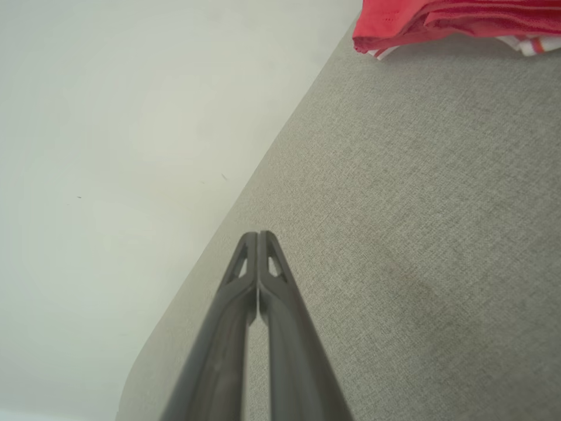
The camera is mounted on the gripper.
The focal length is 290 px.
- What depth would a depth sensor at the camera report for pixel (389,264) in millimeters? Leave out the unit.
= 185
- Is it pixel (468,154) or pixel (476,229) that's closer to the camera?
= pixel (476,229)
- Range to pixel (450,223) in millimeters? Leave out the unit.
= 165
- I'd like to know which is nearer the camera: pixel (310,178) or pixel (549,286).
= pixel (549,286)
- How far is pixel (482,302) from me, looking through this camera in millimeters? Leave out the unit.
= 136
